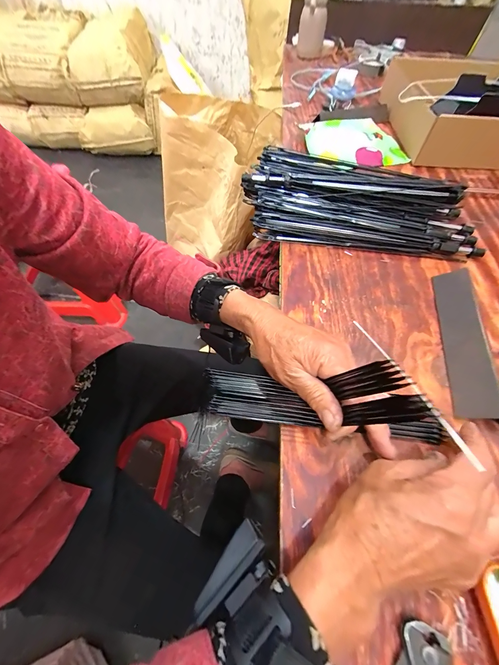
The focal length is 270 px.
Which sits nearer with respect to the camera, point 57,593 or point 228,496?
point 57,593

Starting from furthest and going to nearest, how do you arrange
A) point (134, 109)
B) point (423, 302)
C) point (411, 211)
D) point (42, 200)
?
1. point (134, 109)
2. point (411, 211)
3. point (423, 302)
4. point (42, 200)

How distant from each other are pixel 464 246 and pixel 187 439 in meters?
0.92

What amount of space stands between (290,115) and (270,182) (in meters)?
0.42

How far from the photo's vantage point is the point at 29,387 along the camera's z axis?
0.27m

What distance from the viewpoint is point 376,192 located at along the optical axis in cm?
40.6

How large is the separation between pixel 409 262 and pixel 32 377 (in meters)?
0.49

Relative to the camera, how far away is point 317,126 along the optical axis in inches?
22.58

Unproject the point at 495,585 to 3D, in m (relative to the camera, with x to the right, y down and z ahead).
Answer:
(0.185, 0.190, 0.200)

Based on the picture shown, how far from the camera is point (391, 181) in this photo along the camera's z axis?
0.41m

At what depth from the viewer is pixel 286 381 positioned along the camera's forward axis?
0.23m

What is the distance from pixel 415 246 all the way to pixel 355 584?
0.40 m

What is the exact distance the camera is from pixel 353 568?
0.16 meters

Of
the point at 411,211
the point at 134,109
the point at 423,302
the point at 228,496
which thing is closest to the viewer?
the point at 423,302

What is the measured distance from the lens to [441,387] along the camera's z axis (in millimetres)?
284

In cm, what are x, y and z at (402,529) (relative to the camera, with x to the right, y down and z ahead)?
(9.7, 12.5, 16.9)

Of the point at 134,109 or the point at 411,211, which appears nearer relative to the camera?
the point at 411,211

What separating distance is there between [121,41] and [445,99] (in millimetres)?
2342

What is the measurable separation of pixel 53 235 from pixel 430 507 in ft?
1.21

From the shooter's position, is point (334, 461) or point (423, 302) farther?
point (423, 302)

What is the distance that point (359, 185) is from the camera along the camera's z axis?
16.07 inches

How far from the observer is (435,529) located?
0.16m

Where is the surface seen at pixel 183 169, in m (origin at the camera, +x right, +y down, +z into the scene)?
(-0.191, -0.474, 0.774)
